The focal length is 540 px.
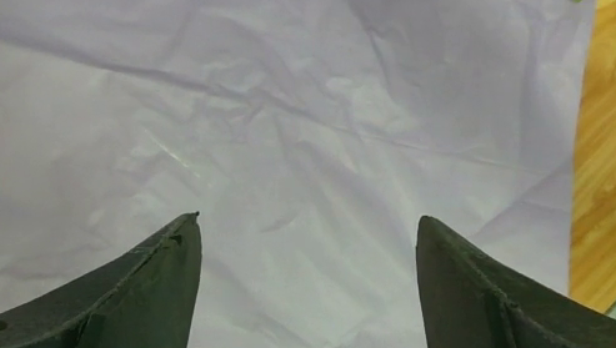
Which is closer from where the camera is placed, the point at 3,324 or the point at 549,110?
the point at 3,324

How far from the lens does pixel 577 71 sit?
1.512 ft

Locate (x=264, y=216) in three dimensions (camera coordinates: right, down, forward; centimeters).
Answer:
(-3.3, 3.2, 41.0)

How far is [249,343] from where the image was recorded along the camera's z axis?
0.387 m

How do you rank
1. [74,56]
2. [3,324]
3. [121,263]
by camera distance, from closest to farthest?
[3,324] < [121,263] < [74,56]

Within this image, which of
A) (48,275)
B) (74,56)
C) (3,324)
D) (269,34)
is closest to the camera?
(3,324)

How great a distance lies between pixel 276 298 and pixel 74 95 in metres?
0.212

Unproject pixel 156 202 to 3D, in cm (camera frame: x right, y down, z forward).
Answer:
(-11.0, 2.1, 39.4)

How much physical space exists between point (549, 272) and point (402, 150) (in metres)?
0.154

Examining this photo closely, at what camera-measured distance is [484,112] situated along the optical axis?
18.03 inches

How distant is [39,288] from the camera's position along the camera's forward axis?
36.5 cm

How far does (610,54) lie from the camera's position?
0.509m

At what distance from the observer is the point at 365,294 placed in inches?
16.27

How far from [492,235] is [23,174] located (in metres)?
0.361

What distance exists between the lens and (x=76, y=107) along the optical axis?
39.6 centimetres

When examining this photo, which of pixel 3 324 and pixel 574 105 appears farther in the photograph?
pixel 574 105

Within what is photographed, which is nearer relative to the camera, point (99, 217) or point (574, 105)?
point (99, 217)

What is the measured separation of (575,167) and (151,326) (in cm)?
46.1

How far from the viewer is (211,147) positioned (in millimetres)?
411

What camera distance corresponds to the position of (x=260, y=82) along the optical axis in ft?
1.409

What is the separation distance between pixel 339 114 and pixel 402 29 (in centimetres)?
9.7

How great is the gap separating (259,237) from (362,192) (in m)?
0.090

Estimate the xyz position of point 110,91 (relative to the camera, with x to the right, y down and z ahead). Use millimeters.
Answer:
(-148, -62, 404)
